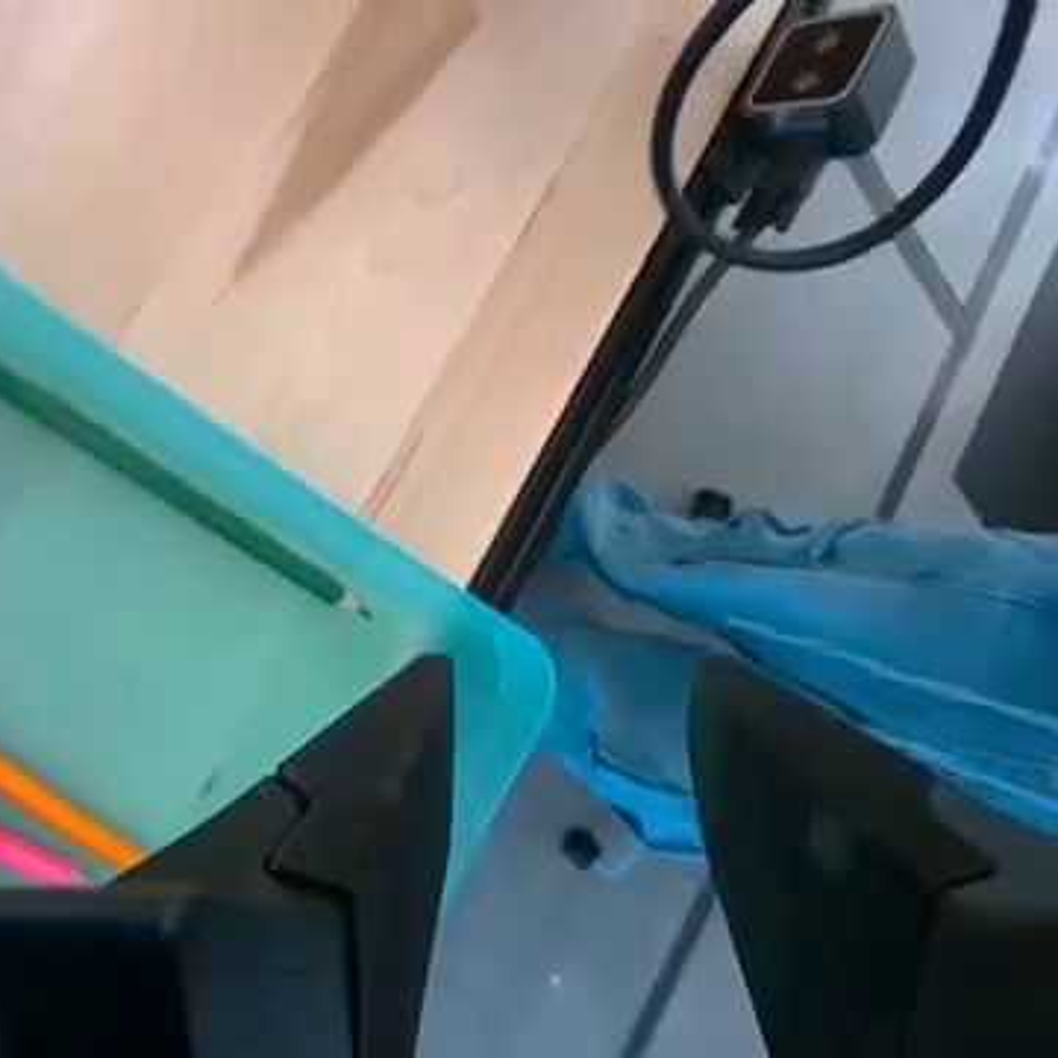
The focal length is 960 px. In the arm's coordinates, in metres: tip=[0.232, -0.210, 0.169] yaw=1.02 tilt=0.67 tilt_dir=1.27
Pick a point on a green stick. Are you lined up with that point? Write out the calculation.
Green stick: pixel (57, 415)
Where the gripper would land if lowered vertically: (114, 503)
Error right in the picture: about -0.012 m
Error up in the picture: about 0.024 m
Picture right, in the arm's axes = (cos(yaw), sin(yaw)) = (cos(1.02), sin(1.02)) = (0.523, 0.852)
Picture up, in the arm's axes = (-sin(yaw), cos(yaw)) = (-0.852, 0.523)
Move = error right * picture right + error up * picture up = -0.012 * (0.523, 0.852) + 0.024 * (-0.852, 0.523) = (-0.027, 0.002) m
Goal = tip + move = (0.232, -0.210) + (-0.027, 0.002) = (0.205, -0.208) m
Distance to move = sqrt((-0.027)^2 + 0.002^2) = 0.027 m
Lined up (within 0.02 m)? 0.027 >= 0.02, so no
